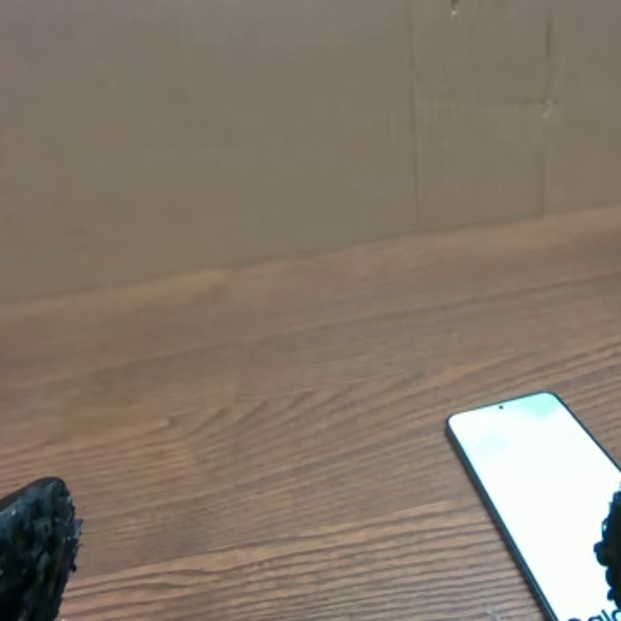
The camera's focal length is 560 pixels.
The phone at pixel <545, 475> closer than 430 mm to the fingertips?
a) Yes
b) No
a
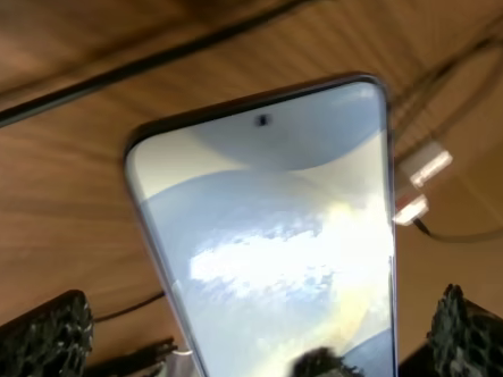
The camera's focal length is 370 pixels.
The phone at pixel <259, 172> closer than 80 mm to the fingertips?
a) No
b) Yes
b
